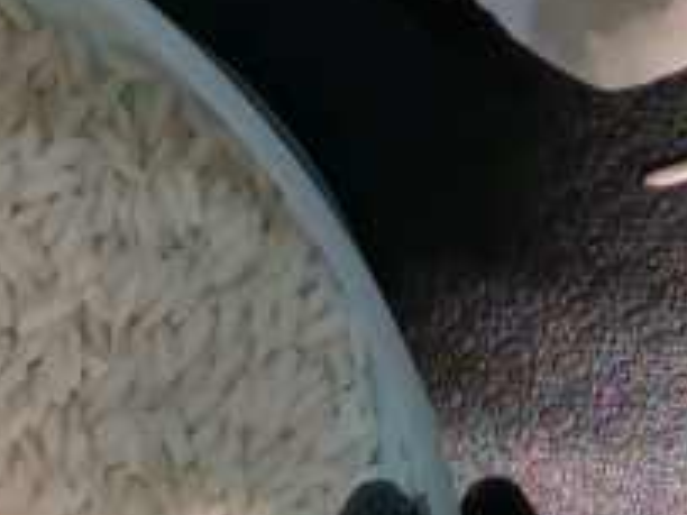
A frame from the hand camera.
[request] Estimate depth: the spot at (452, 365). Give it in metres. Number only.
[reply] 0.124
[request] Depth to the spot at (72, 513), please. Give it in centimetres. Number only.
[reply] 11.8
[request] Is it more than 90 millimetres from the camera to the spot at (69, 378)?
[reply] yes
